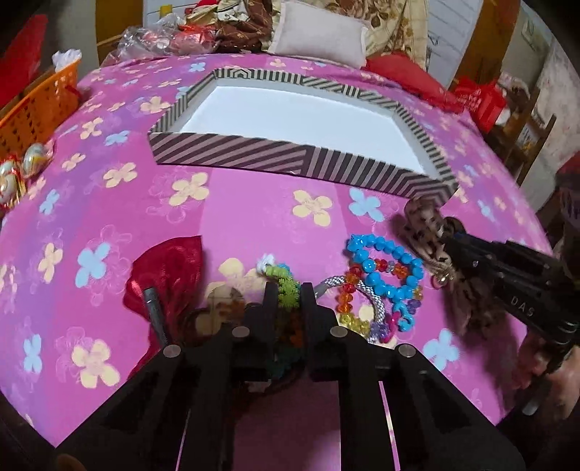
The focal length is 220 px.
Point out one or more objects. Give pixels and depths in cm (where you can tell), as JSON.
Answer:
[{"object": "blue bead bracelet", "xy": [384, 261]}, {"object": "silver cord bracelet", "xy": [373, 297]}, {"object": "red bow clip", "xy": [166, 268], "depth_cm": 11.2}]

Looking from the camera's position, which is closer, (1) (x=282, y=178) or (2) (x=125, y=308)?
(2) (x=125, y=308)

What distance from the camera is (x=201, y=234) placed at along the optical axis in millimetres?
157

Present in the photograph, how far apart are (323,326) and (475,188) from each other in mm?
395

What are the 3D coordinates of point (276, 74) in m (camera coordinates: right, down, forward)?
(-0.018, -0.266, 0.296)

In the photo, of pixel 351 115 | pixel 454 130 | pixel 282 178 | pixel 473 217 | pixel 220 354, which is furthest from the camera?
pixel 454 130

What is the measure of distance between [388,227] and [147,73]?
63.7cm

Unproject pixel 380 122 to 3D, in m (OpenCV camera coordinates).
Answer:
(0.158, -0.194, 0.318)

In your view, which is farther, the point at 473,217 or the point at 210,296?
the point at 473,217

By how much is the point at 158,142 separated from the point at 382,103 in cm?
36.1

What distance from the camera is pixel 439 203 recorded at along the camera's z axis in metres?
0.217

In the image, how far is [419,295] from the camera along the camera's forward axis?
0.146 meters

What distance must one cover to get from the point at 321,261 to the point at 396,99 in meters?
0.544

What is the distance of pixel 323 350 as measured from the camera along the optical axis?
6.9cm

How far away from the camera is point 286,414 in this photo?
100mm

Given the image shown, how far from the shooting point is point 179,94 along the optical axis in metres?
0.280

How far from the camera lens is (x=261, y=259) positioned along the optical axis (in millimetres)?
152

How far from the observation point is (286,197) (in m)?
0.189
